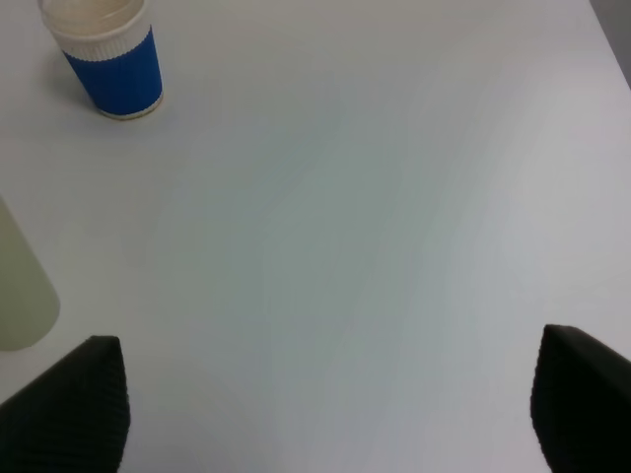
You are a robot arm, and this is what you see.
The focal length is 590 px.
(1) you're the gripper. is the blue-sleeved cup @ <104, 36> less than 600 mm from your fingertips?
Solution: yep
